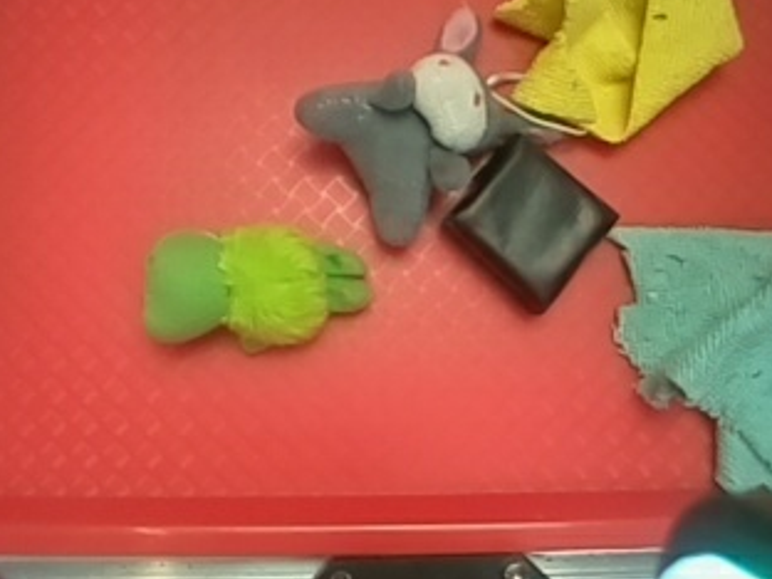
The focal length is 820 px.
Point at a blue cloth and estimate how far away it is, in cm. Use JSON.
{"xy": [738, 340], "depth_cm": 28.1}
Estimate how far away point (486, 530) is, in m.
0.282
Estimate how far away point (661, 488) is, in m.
0.297
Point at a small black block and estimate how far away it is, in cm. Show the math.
Position in the image: (530, 221)
Opposite edges: (477, 176), (577, 265)
Size in the image = sqrt((577 - 477)^2 + (265 - 176)^2) = 134 px
Actual size: about 4.6 cm
Depth = focal length * actual size / size in the image = 820 * 4.6 / 134 = 28.1 cm
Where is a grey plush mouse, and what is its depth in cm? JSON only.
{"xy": [407, 132], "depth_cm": 27.5}
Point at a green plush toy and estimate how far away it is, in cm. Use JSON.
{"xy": [248, 288], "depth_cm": 27.4}
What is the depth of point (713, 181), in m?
0.303
